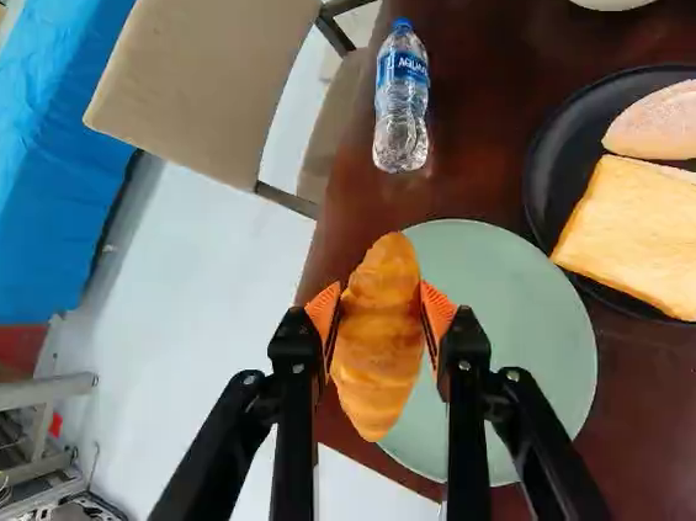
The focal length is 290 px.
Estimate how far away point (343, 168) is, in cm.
40.7
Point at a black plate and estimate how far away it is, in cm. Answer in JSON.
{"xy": [567, 148], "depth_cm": 31.3}
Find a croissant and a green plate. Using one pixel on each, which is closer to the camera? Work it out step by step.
Croissant: at (381, 341), depth ≈ 15.3 cm
Green plate: at (529, 308), depth ≈ 29.0 cm
Comparison: 15.3 < 29.0
Answer: croissant
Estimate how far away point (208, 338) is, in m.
1.308
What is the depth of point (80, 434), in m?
1.463
